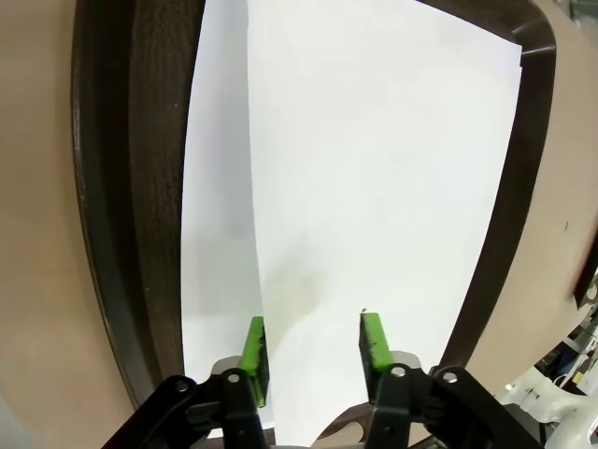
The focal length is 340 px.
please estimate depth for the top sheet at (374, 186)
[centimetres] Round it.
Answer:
18cm
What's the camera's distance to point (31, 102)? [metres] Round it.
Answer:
0.10m
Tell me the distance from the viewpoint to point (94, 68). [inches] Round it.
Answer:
4in
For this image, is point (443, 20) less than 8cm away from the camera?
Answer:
Nope
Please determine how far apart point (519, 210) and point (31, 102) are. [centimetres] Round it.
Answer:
32cm
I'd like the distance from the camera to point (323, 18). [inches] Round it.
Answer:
5in
